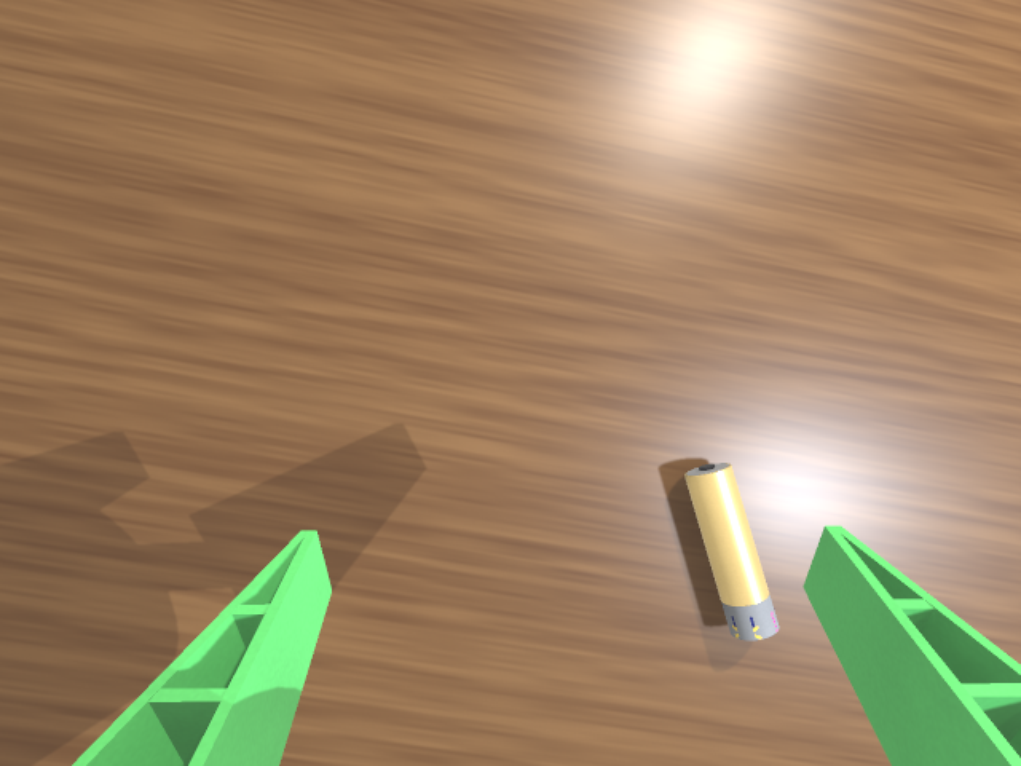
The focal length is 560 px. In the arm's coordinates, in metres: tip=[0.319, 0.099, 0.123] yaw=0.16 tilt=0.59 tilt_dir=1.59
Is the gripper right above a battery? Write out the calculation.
Battery: pixel (731, 552)
Where the gripper would land: (515, 490)
Gap right in the picture ~ 0.081 m
Gap up in the picture ~ -0.022 m
Picture right, in the arm's axes = (cos(yaw), sin(yaw)) = (cos(0.16), sin(0.16)) = (0.987, 0.159)
Picture up, in the arm's axes = (-sin(yaw), cos(yaw)) = (-0.159, 0.987)
Move = gap right * picture right + gap up * picture up = 0.081 * (0.987, 0.159) + (-0.022) * (-0.159, 0.987) = (0.083, -0.009) m
Target = tip + move = (0.319, 0.099) + (0.083, -0.009) = (0.402, 0.090) m
Distance to move = sqrt(0.083**2 + (-0.009)**2) = 0.083 m
Lined up (within 0.02 m)? 0.083 >= 0.02, so no
